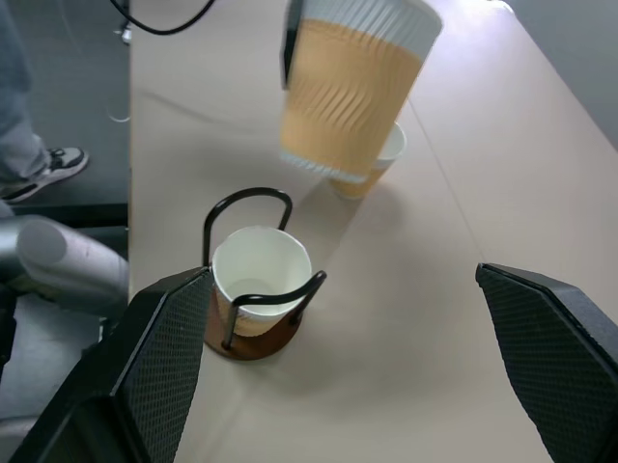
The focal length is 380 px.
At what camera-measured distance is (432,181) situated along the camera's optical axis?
52.3 centimetres

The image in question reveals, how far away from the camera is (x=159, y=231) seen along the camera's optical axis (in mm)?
380

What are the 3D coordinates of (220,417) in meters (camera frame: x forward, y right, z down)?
(0.313, -0.069, 0.153)

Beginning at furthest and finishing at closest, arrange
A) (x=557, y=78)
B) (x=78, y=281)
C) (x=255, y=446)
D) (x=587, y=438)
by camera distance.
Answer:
(x=557, y=78) > (x=78, y=281) > (x=255, y=446) > (x=587, y=438)

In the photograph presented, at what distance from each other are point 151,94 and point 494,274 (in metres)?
0.48

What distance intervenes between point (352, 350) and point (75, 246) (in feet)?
1.25

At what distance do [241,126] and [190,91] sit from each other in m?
0.08

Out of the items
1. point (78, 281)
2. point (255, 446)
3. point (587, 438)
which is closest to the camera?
point (587, 438)

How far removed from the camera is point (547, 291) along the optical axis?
77 millimetres

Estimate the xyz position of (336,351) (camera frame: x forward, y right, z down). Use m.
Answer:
(0.367, 0.032, 0.115)

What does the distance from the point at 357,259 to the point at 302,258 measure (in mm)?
149

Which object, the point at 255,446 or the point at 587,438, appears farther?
the point at 255,446

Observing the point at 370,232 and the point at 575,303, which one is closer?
the point at 575,303

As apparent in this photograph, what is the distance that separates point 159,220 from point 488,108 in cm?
57.0

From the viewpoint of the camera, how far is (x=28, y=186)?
1.10m

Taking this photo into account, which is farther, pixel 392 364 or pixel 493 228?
pixel 493 228

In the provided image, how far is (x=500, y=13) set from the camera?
33.69 inches

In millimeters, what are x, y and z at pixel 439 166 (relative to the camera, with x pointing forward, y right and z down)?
(543, 195, -95)

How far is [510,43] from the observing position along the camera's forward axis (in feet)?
2.61

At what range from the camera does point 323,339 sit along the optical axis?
370 millimetres

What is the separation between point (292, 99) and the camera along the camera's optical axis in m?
0.21

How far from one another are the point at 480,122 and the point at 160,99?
1.618 feet

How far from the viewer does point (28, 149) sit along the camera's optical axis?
97.0 cm
